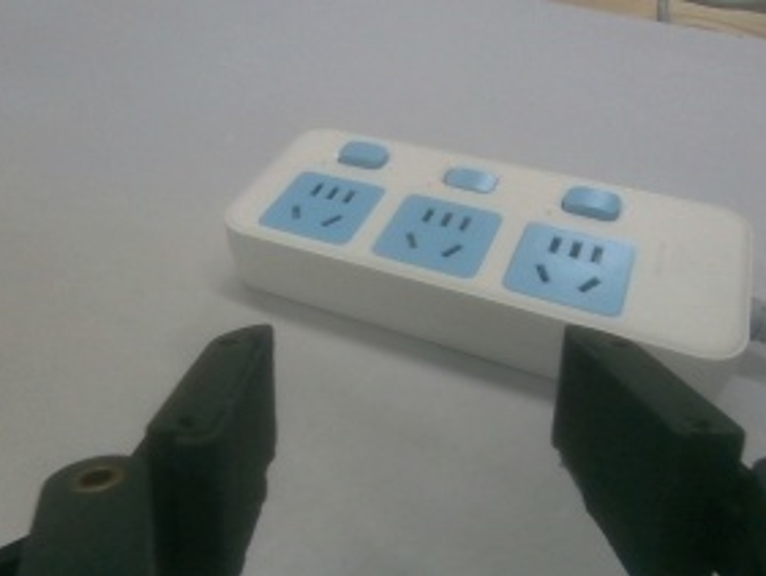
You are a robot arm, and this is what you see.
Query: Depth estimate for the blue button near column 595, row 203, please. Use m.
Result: 0.195 meters.
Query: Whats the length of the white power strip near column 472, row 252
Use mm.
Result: 164 millimeters.
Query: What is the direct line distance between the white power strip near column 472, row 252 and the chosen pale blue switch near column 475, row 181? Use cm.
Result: 3.9 centimeters.
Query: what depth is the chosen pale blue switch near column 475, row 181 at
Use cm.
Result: 21.0 centimeters.
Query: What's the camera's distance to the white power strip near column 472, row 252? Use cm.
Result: 18.4 centimeters.
